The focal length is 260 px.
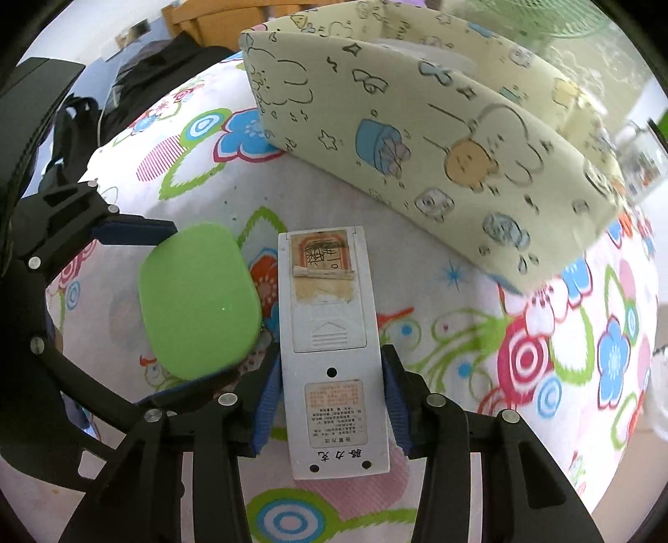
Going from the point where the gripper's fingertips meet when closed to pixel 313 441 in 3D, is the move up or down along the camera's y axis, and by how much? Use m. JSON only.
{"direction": "down", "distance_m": 0.030}

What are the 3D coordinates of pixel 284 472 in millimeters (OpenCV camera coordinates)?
(-25, 100, 110)

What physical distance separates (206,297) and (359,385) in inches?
3.47

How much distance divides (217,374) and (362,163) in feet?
0.425

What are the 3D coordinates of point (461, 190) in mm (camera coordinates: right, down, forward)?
(56, -41, 96)

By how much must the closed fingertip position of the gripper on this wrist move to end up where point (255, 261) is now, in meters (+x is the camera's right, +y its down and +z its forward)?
(-0.045, -0.051, 0.015)

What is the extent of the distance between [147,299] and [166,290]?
0.016 m

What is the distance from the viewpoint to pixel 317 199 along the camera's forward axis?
154mm

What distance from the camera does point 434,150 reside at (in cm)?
8.8

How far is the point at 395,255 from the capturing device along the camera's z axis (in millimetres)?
142

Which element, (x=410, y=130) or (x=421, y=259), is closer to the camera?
(x=410, y=130)

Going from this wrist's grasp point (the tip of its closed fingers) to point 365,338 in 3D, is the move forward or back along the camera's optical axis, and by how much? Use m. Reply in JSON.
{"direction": "back", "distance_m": 0.019}

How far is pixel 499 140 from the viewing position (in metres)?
0.064

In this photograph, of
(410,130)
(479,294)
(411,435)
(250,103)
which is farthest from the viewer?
(250,103)

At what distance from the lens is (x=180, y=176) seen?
0.169 m

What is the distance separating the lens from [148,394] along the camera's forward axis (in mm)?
122

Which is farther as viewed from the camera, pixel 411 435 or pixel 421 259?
pixel 421 259

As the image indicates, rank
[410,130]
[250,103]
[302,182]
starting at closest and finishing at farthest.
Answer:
[410,130] < [302,182] < [250,103]

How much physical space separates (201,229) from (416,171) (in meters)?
0.123

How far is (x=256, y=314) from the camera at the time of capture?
12.4cm

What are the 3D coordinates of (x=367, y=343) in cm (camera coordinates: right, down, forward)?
(1.5, 2.5, 10.9)

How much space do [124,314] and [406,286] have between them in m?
0.189

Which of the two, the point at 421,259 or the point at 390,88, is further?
the point at 421,259

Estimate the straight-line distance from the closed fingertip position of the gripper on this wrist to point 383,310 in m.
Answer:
0.035

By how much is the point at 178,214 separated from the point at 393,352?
0.552 feet

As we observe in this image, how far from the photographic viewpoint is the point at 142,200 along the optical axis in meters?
0.166

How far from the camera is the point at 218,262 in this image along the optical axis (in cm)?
13.1
